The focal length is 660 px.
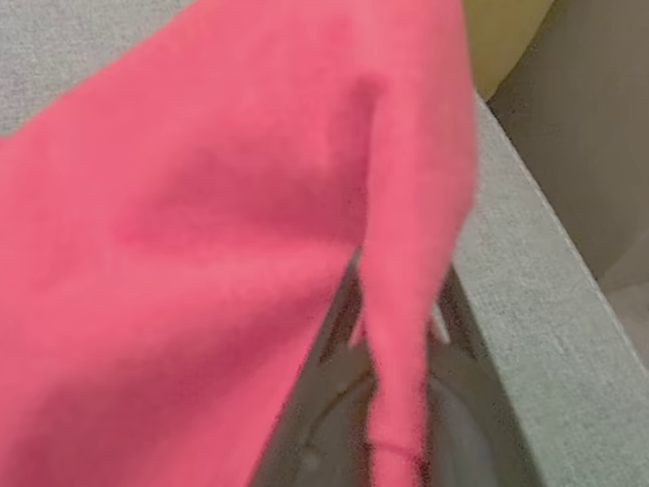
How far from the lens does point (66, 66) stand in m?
0.257

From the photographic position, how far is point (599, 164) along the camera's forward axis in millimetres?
592

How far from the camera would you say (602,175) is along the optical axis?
0.595m

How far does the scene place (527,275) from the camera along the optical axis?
0.232m

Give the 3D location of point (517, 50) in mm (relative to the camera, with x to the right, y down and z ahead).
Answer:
(165, -165, 546)

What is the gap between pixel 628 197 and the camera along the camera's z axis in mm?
576

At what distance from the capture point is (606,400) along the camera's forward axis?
0.676 ft

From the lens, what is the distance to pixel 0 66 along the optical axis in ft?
0.819

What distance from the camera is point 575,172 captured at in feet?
2.055
